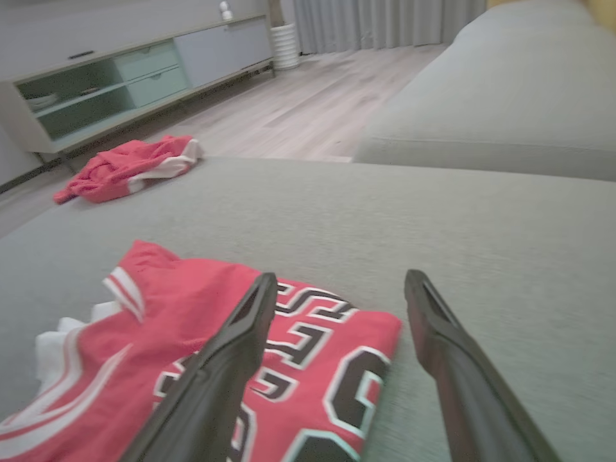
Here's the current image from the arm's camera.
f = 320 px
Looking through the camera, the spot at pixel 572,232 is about 22.7 centimeters away.
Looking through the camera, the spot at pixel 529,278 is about 19.9 centimeters away.
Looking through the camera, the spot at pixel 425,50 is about 305.4 centimeters away.
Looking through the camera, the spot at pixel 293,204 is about 34.5 centimeters away.
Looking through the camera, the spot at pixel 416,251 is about 24.2 centimeters away.
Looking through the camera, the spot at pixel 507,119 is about 50.5 centimeters away.
